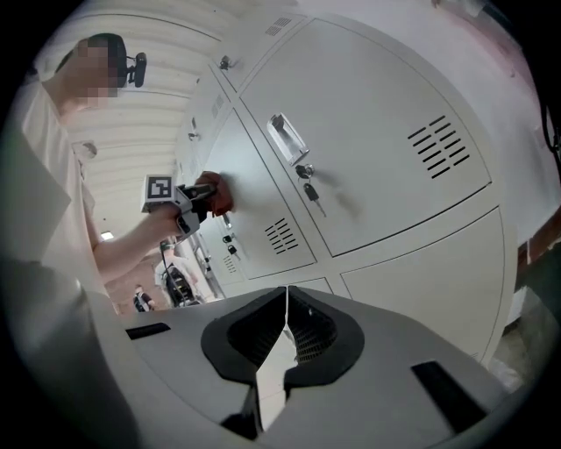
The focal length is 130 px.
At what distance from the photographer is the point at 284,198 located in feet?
0.769

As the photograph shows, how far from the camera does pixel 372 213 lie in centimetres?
15.4

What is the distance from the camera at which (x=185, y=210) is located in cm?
25.1

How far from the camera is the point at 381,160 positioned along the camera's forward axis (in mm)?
133

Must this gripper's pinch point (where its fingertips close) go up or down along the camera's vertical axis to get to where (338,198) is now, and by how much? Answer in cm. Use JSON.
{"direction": "up", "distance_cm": 8.7}

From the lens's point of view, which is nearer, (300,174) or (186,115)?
(300,174)

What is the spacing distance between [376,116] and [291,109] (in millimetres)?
136

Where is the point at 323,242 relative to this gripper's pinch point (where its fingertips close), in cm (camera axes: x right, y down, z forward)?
(7.2, -2.1, 10.0)

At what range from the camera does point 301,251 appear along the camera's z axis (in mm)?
236

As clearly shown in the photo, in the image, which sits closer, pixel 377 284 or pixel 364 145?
pixel 364 145

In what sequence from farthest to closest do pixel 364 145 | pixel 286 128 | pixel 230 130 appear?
1. pixel 230 130
2. pixel 286 128
3. pixel 364 145

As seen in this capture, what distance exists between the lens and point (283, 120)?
0.652 ft

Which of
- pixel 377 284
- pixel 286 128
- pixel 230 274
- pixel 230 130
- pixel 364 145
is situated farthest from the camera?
pixel 230 274

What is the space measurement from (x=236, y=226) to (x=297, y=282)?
0.706ft

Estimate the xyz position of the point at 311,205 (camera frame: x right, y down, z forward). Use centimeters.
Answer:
(4.5, -2.7, 20.6)

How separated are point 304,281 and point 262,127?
1.038 feet

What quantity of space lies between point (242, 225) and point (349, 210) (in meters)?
0.255

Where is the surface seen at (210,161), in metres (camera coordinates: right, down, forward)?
(-0.233, -0.197, 0.376)

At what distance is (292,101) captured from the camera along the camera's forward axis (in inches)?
7.06

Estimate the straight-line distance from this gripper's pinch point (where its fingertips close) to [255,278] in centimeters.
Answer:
27.8

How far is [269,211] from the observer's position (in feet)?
0.865

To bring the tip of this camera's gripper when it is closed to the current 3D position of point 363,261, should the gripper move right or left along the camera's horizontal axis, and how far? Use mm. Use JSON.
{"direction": "right", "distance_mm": 124}

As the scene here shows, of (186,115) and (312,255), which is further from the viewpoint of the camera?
(186,115)

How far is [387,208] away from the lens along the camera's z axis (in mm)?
141

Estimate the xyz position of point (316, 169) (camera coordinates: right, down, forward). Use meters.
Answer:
(0.050, -0.079, 0.187)

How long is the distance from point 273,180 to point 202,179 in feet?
0.672

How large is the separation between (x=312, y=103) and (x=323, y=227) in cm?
19.8
